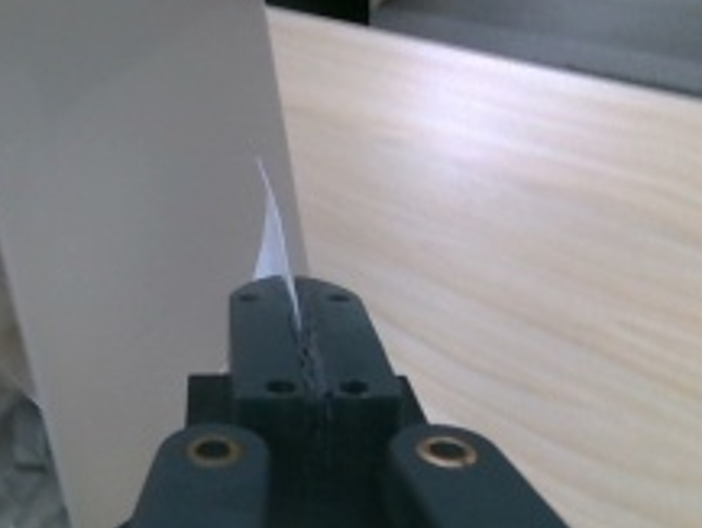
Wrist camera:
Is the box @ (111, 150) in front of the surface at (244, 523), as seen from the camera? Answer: No.
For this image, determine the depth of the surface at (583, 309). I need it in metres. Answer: 0.339 metres.
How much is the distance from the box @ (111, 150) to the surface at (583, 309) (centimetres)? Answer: 25.0 centimetres.
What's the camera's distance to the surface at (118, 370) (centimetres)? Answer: 17.4 centimetres.
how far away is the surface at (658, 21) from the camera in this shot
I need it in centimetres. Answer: 174.1 centimetres.
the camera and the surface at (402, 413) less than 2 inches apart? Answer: No.
